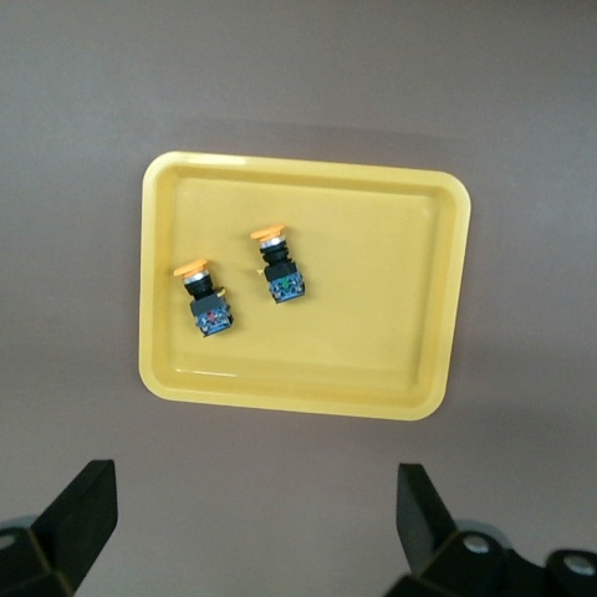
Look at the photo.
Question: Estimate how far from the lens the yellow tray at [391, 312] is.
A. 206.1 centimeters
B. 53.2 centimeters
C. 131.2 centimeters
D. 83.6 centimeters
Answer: B. 53.2 centimeters

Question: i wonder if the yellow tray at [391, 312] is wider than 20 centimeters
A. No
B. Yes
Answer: B. Yes

